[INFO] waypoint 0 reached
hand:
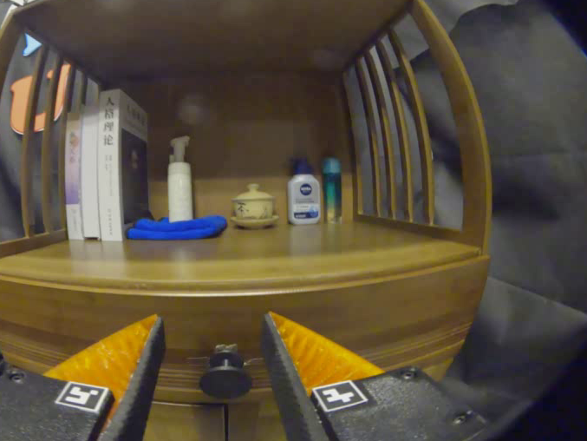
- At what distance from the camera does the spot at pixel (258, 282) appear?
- approx. 20.3 centimeters
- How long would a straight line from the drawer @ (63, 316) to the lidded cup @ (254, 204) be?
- approx. 38.7 centimeters
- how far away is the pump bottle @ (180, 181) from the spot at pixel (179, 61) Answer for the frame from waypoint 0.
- approx. 29.2 centimeters
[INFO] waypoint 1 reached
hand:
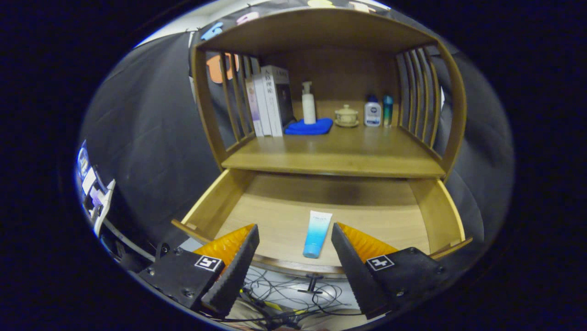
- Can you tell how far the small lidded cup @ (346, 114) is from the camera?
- approx. 45.4 centimeters
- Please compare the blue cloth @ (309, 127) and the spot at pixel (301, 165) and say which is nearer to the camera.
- the spot at pixel (301, 165)
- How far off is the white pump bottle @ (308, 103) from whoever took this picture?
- approx. 48.1 centimeters
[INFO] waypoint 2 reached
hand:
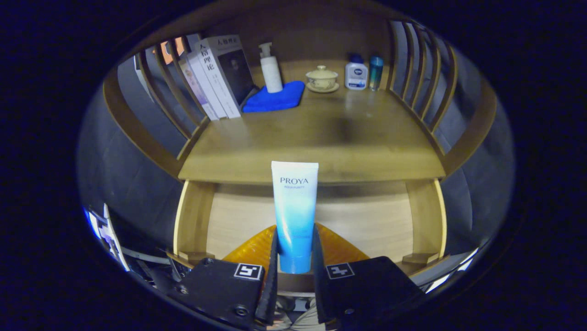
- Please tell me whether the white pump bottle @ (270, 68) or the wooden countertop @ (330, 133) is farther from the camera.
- the white pump bottle
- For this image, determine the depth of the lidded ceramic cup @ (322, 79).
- approx. 30.6 centimeters
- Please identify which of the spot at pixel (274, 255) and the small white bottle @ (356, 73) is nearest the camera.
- the spot at pixel (274, 255)
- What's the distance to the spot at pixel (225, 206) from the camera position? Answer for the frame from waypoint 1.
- approx. 32.1 centimeters
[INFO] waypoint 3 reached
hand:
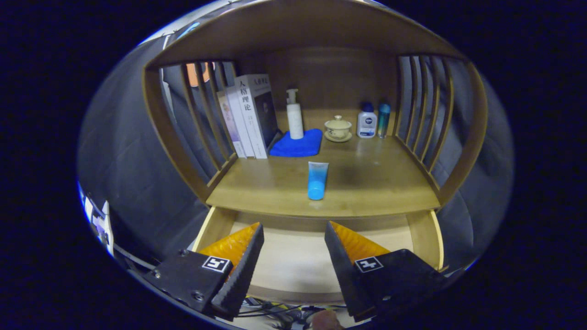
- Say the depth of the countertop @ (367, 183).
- approx. 28.9 centimeters
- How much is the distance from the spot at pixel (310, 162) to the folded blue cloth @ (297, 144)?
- approx. 10.2 centimeters
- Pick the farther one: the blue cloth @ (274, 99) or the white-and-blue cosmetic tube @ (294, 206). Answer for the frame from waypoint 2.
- the blue cloth
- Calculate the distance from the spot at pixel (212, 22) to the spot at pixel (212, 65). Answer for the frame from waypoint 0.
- approx. 16.5 centimeters
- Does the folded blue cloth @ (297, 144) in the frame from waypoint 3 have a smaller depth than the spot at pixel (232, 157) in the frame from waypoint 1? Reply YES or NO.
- NO
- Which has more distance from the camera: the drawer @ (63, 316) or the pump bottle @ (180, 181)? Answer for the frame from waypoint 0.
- the pump bottle
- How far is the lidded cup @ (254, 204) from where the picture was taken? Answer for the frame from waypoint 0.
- approx. 50.5 centimeters
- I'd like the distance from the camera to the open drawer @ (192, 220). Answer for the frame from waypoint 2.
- approx. 24.3 centimeters
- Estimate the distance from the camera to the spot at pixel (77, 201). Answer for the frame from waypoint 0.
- approx. 33.4 centimeters
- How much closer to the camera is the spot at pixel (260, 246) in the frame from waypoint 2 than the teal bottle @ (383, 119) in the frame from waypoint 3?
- 31.0 centimeters
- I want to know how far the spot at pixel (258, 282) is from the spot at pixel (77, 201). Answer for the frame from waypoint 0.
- approx. 34.1 centimeters
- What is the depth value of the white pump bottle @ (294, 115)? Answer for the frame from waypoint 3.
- approx. 43.2 centimeters
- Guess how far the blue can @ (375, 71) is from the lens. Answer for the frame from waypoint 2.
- approx. 28.6 centimeters
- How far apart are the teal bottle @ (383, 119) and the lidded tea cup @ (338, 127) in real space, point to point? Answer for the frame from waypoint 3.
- approx. 17.2 centimeters
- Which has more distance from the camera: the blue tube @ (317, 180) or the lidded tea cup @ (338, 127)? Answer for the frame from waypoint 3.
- the lidded tea cup
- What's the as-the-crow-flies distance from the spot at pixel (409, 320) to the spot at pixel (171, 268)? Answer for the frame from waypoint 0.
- approx. 23.0 centimeters
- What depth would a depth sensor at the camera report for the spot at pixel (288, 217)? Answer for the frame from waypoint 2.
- approx. 12.0 centimeters
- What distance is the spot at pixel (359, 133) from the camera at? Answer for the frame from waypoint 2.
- approx. 24.5 centimeters
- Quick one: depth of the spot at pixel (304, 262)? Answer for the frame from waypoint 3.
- approx. 26.8 centimeters
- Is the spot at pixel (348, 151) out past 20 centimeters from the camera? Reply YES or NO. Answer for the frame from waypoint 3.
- YES
